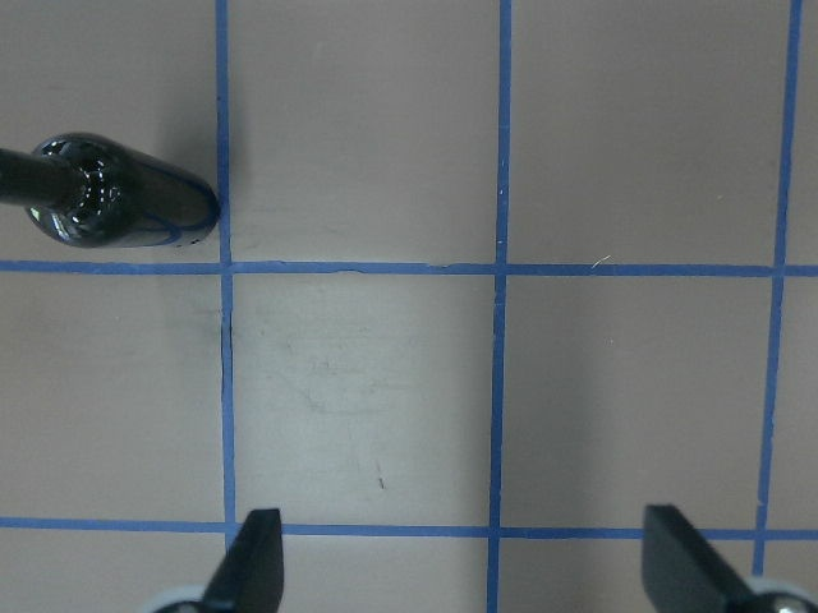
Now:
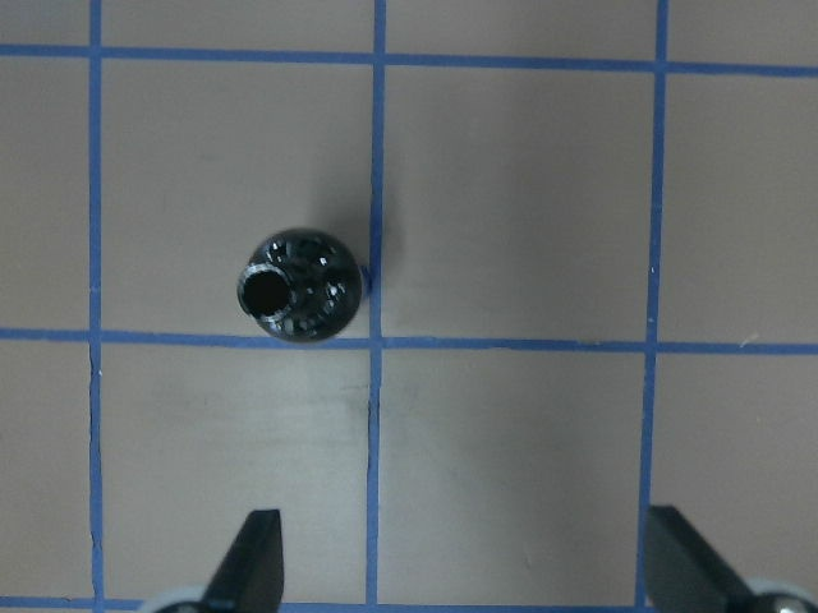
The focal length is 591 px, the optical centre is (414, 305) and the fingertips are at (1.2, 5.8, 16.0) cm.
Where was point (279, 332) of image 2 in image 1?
[68, 238]
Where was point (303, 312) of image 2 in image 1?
[70, 210]
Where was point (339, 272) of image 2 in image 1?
[114, 177]
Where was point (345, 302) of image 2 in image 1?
[122, 204]
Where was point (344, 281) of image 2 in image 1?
[119, 185]
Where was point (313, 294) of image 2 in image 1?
[83, 192]
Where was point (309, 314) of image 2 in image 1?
[81, 213]
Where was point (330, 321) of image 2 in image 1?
[110, 221]
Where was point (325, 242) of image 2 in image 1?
[110, 150]
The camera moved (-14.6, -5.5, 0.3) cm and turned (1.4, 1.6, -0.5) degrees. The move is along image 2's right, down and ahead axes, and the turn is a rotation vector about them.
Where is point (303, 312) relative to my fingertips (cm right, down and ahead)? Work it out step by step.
Match in image 1: (70, 210)
Lens distortion: small
Corrected for the turn = (70, 210) rotated by (-1.4, -1.6, 0.5) degrees = (50, 220)
Shift in x = 50 - 303 = -253 px
Pixels from centre = 50 - 414 = -364 px
Depth = (focal length × move right - pixels from centre × move ahead) / shift = (591 × (-14.6) - (-364) × 0.3) / (-253) = (-8628.6 - (-109.2)) / (-253) = -8519.4 / (-253) = 33.7 cm
Right of the camera = (x - centre x) × depth / focal length = (303 - 414) × 33.7 / 591 = -6.3 cm
Down from the camera = (y - centre y) × depth / focal length = (312 - 305) × 33.7 / 591 = 0.4 cm
From the fingertips = (right, down, depth) - fingertips = (-6.3, 0.4, 33.7) - (1.2, 5.8, 16.0) = (-7.5, -5.4, 17.7) cm
Between the fingers? no
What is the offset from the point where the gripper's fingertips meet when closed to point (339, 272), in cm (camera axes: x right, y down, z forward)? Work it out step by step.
Match in image 1: (114, 177)
Lens distortion: small
Corrected for the turn = (114, 177) rotated by (-1.4, -1.6, 0.5) degrees = (96, 188)
Shift in x = 96 - 339 = -243 px
Pixels from centre = 96 - 414 = -318 px
Depth = (focal length × move right - pixels from centre × move ahead) / shift = (591 × (-14.6) - (-318) × 0.3) / (-243) = (-8628.6 - (-95.4)) / (-243) = -8533.2 / (-243) = 35.1 cm
Right of the camera = (x - centre x) × depth / focal length = (339 - 414) × 35.1 / 591 = -4.5 cm
Down from the camera = (y - centre y) × depth / focal length = (272 - 305) × 35.1 / 591 = -2.0 cm
From the fingertips = (right, down, depth) - fingertips = (-4.5, -2.0, 35.1) - (1.2, 5.8, 16.0) = (-5.7, -7.8, 19.1) cm
Between the fingers? no
